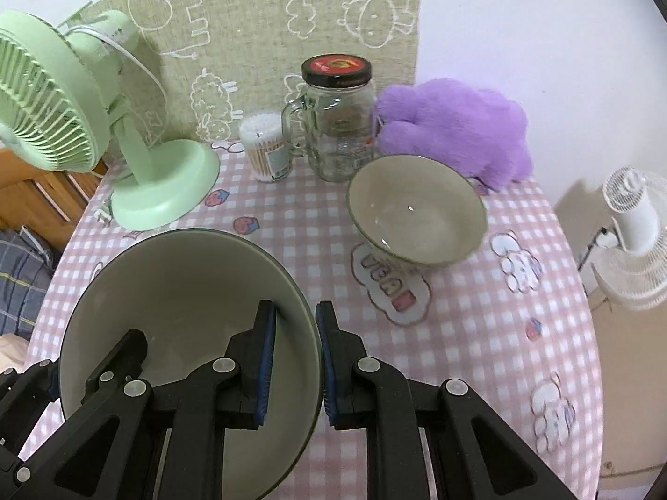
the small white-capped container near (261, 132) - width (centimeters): 4.8
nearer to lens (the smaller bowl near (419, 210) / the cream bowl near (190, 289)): cream bowl
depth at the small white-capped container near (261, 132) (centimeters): 30.4
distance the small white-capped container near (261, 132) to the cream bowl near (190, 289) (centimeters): 21.3
